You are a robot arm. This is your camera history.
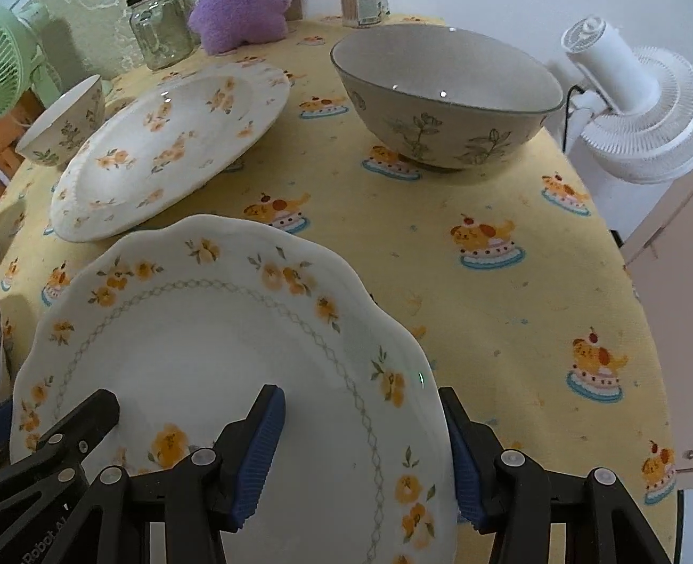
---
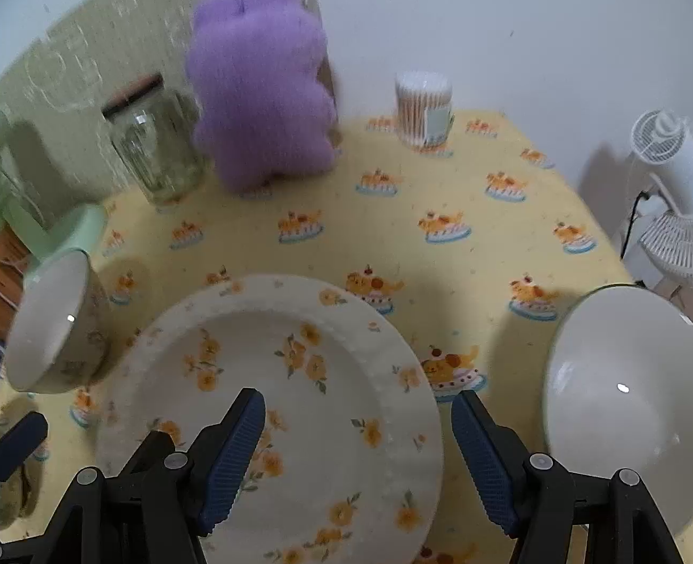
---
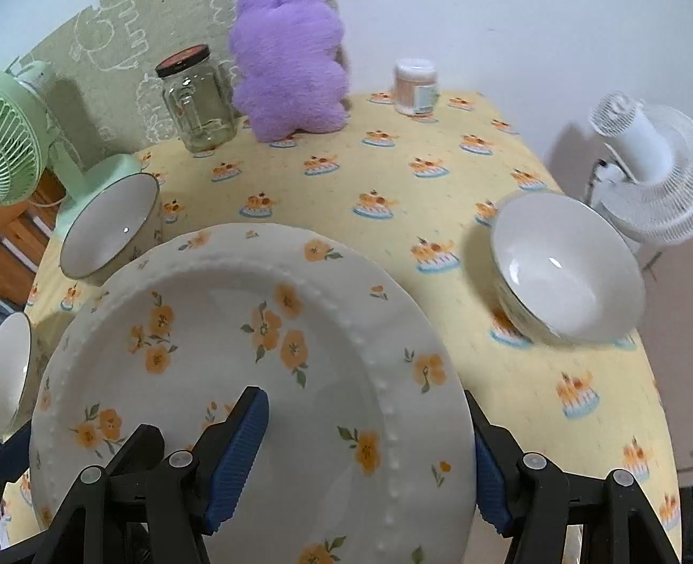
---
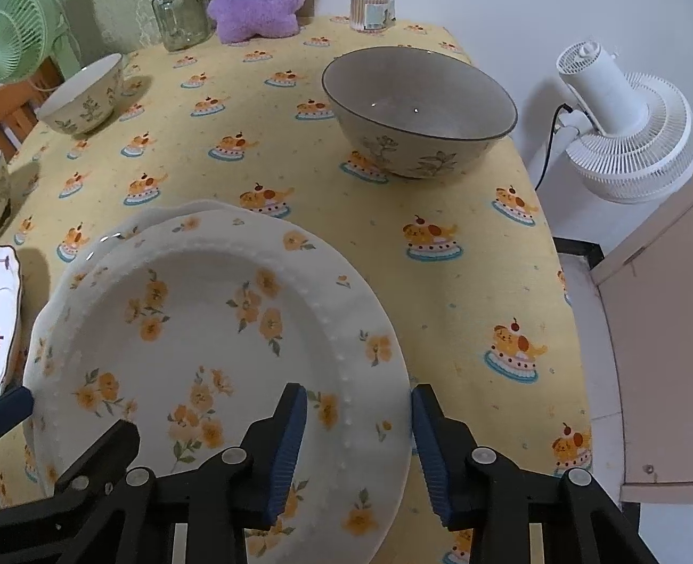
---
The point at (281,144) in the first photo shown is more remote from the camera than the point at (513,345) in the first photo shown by 7.8 cm.
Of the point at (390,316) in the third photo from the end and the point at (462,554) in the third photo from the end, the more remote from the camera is the point at (390,316) in the third photo from the end.
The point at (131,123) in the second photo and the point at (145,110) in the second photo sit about 1.8 cm from each other.
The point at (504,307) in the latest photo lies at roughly 18.6 cm from the camera.
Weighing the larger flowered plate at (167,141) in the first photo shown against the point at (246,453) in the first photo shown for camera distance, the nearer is the point at (246,453) in the first photo shown.
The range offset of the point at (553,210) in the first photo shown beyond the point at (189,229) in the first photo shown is 3.8 cm.
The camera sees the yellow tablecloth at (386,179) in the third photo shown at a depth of 32.4 cm.
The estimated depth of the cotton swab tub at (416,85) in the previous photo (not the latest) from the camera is 35.5 cm.
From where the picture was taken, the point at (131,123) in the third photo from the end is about 24.0 cm away.
